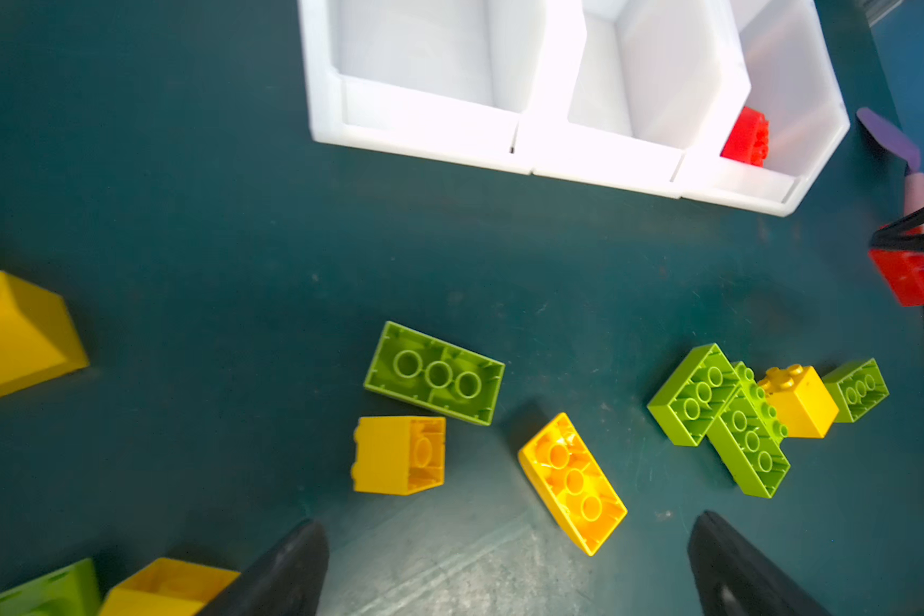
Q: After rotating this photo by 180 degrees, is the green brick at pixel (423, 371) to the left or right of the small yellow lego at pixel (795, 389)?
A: right
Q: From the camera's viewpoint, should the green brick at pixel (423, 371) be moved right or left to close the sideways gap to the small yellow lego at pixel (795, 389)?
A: right
